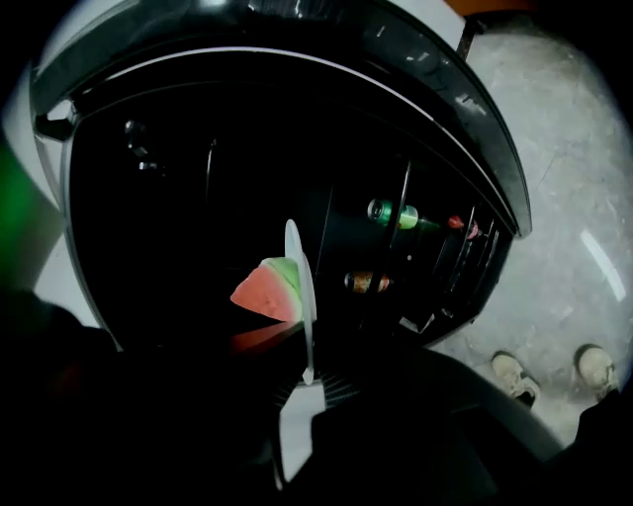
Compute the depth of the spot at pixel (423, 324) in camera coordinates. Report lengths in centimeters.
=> 30.7 centimeters
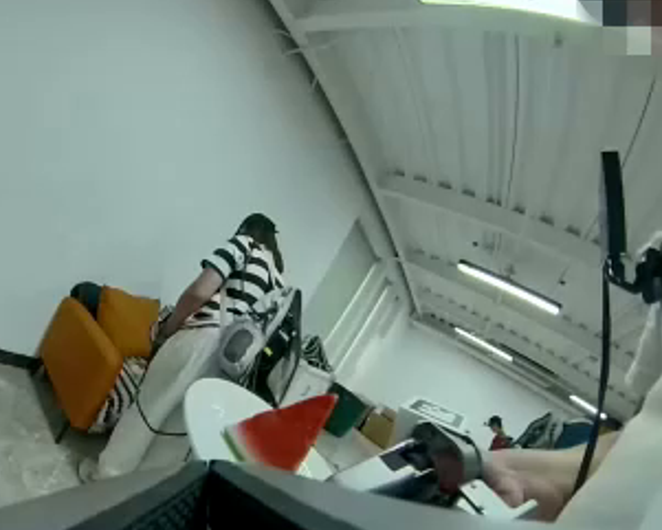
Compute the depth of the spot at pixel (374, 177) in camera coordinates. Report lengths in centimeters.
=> 345.0 centimeters
